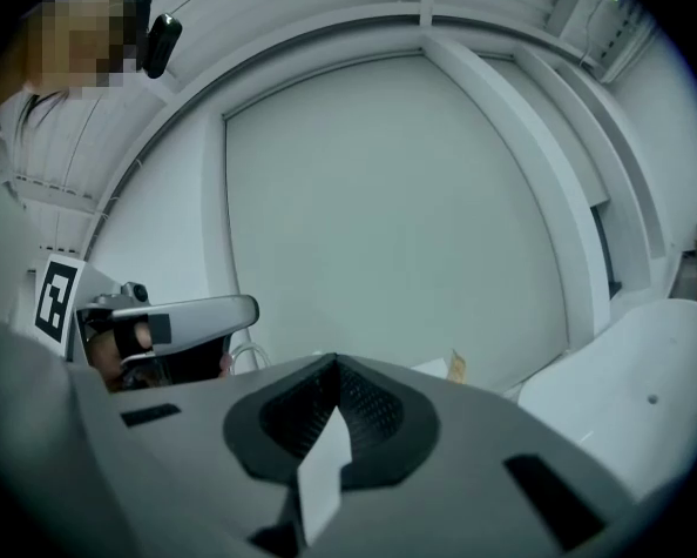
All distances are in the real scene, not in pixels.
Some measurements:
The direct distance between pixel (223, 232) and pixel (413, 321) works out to 92.7 centimeters.
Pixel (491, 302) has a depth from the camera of 57.6 centimeters.
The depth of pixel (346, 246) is 66.5 centimeters.
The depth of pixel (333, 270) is 66.8 centimeters.
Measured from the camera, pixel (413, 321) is 62.0 centimeters away.
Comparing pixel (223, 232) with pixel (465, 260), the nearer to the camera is pixel (465, 260).
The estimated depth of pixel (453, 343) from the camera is 59.4 centimeters.
